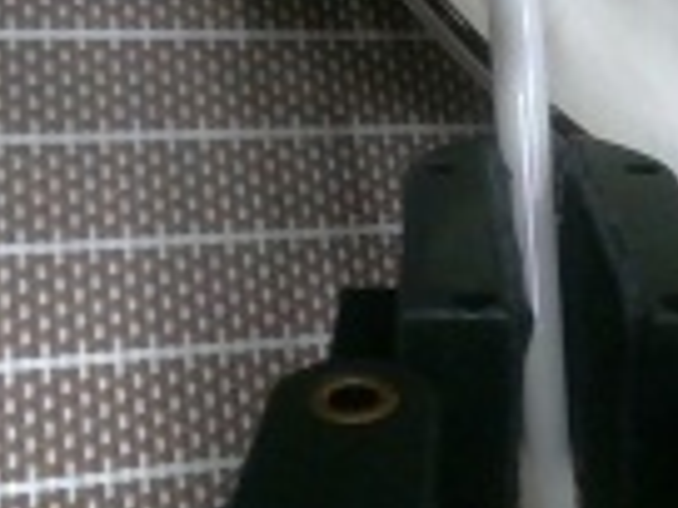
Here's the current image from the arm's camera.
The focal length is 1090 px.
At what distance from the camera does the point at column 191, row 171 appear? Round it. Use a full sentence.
Looking through the camera, the point at column 191, row 171 is about 13cm away.
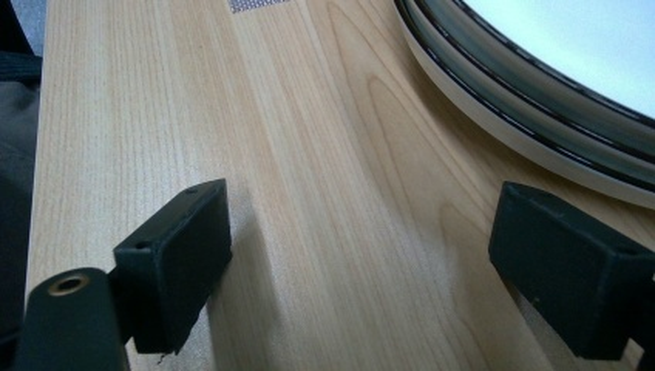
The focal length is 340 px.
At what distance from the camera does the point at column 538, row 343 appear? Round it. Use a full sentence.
Looking through the camera, the point at column 538, row 343 is about 9cm away.
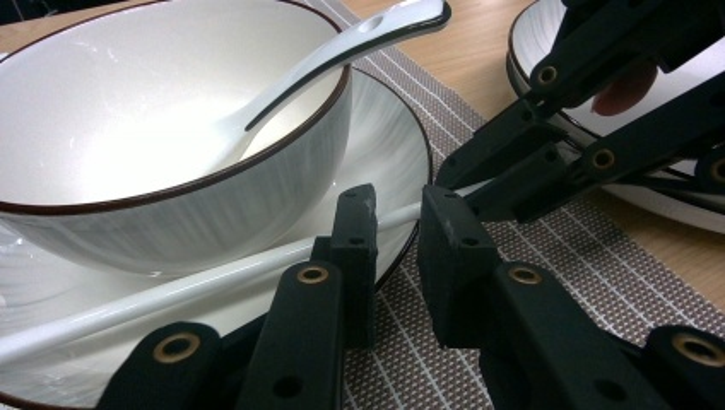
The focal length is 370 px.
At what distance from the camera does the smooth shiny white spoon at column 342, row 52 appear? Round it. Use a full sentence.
Looking through the camera, the smooth shiny white spoon at column 342, row 52 is about 10cm away.
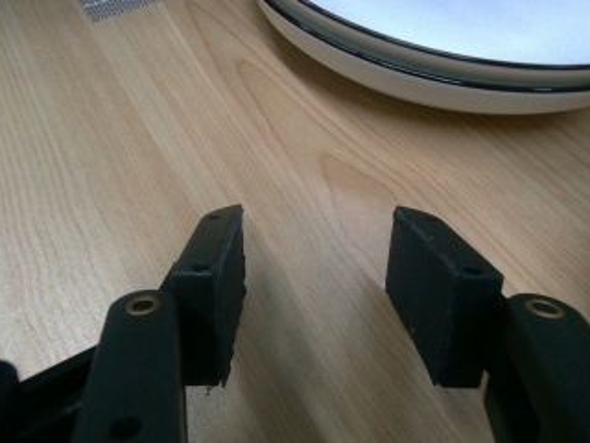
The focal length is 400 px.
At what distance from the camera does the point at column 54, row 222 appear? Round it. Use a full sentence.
Looking through the camera, the point at column 54, row 222 is about 12cm away.
